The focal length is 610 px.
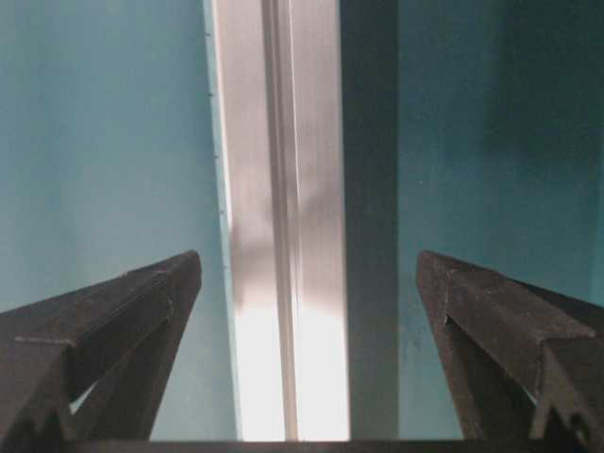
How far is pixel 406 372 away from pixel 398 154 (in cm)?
7.8

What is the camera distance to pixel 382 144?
190 mm

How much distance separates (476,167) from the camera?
191 millimetres

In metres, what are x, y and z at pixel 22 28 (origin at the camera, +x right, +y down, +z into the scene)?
(-0.085, -0.063, 0.188)

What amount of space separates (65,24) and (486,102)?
131 mm

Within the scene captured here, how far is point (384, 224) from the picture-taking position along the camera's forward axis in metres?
0.20

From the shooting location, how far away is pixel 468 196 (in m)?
0.19

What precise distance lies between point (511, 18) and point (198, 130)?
0.328 ft

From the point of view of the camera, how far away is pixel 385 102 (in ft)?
0.61

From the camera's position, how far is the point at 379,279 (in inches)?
8.06

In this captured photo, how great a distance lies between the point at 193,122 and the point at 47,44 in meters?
0.05

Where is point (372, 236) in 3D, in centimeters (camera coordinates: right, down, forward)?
(2.4, 0.0, 20.0)

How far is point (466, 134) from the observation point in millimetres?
188

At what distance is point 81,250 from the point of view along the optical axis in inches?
8.26

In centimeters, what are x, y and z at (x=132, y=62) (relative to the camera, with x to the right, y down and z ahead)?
(-5.2, -5.4, 19.1)

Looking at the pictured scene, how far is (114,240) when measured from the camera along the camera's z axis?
8.21 inches
